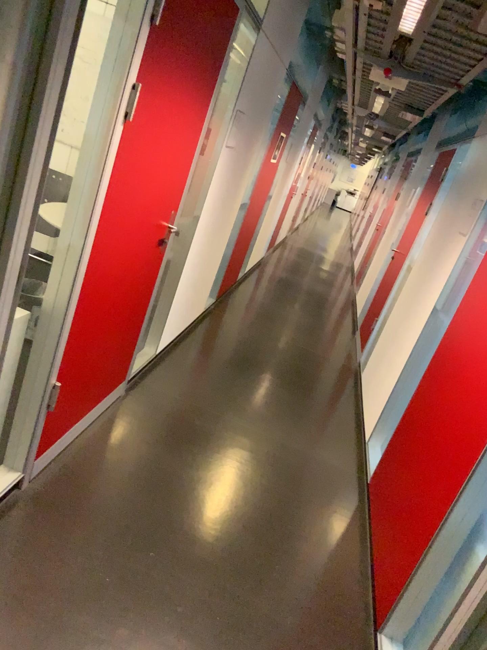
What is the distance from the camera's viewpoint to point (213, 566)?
215 cm

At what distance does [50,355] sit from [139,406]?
1.14m

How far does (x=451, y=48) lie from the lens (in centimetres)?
269

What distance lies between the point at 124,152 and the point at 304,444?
7.05 ft

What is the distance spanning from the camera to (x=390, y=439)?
2764mm

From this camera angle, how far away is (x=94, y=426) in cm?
274

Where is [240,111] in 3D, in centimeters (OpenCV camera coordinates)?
(-1, -131, 342)

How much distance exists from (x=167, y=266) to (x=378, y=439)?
5.22 ft

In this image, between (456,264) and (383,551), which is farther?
(456,264)

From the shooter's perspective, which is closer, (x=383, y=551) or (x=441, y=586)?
(x=441, y=586)

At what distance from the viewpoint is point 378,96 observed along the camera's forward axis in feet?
13.8

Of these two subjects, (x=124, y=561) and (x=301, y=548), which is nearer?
(x=124, y=561)

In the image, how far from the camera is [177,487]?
2529mm

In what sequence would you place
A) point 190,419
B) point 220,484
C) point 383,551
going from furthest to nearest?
point 190,419 → point 220,484 → point 383,551

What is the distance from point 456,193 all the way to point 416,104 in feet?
2.91

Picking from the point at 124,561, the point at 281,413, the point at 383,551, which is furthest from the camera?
the point at 281,413

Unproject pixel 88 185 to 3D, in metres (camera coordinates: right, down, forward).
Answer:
(-0.51, -0.44, 1.80)

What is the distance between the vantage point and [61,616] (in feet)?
5.67

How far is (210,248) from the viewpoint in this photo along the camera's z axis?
419cm

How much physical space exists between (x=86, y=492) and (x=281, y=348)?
2.73m

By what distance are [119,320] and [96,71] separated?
4.11ft

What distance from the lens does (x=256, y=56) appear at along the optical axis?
125 inches

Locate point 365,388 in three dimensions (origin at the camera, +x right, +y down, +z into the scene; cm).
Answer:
(93, 53, 409)
